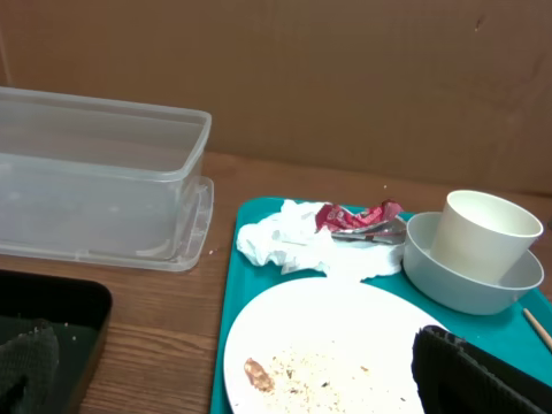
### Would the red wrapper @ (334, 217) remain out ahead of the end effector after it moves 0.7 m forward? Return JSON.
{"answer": false}

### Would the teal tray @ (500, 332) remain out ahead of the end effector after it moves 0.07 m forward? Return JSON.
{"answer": true}

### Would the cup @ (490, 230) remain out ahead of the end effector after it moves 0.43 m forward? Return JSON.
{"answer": false}

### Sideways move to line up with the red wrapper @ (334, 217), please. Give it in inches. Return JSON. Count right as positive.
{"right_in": 4.1}

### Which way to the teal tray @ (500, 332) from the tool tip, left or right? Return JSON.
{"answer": "right"}

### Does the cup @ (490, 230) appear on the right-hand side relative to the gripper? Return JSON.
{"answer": true}

